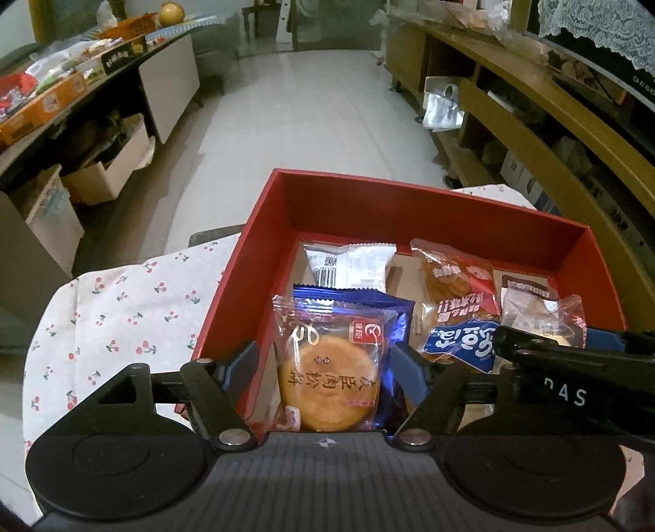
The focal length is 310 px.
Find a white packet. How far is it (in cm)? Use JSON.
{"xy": [355, 264], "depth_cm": 21.8}
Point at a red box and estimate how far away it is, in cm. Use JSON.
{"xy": [299, 206], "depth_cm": 24.4}
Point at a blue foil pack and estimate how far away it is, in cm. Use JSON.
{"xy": [392, 411], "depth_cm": 15.7}
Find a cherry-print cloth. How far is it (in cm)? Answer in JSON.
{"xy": [107, 320], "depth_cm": 21.6}
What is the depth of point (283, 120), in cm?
102.6
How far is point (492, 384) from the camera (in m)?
0.08
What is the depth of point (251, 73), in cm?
147.4
